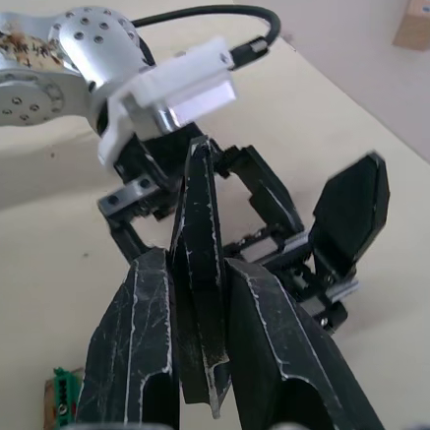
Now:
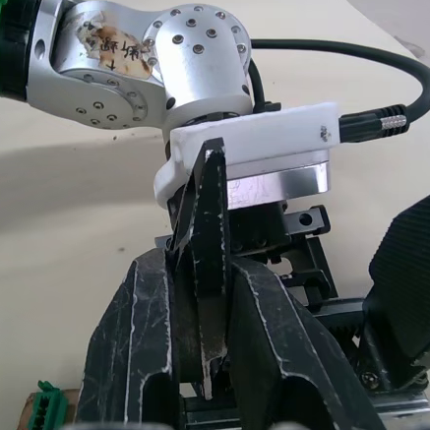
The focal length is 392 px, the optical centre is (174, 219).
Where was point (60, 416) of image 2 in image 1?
[77, 390]
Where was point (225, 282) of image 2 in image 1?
on the gripper
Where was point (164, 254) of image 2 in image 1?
on the gripper
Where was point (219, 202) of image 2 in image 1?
moved
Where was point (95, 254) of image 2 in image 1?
[68, 265]
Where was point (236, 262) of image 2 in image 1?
on the gripper
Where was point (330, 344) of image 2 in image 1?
on the gripper
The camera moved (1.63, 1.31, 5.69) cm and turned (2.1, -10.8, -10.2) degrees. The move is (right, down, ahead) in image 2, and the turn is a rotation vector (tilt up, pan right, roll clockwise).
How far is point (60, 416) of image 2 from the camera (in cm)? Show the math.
Match in image 1: (77, 390)
Lens distortion: small
Corrected for the turn = (77, 390) rotated by (-2.1, 10.8, 10.2) degrees = (122, 388)
Shift in x = 122 - 60 = 62 px
Pixels from centre = 122 - 174 = -52 px
Depth = (focal length * move right - pixels from centre * move ahead) / shift = (392 * 1.63 - (-52) * 5.69) / 62 = (638.96 - (-295.88)) / 62 = 934.84 / 62 = 15.1 cm
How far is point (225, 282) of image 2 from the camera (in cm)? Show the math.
Match in image 1: it moves with the camera, so can't triangulate
Depth by eye ≈ 7.9 cm
